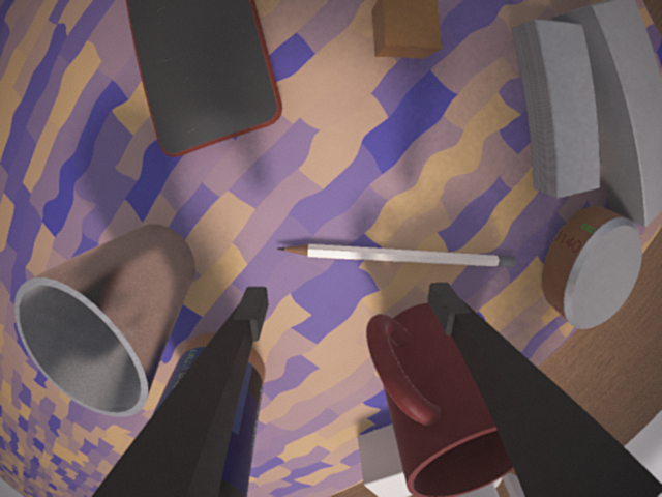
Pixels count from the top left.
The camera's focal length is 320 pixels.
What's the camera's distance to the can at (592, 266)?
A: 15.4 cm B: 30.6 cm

A: 15.4 cm

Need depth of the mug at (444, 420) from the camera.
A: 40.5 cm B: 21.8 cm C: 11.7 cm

C: 11.7 cm

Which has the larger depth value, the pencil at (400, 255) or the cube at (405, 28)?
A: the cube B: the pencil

B: the pencil

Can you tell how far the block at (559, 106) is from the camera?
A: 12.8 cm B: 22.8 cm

A: 12.8 cm

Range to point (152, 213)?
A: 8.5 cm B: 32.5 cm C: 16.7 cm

C: 16.7 cm

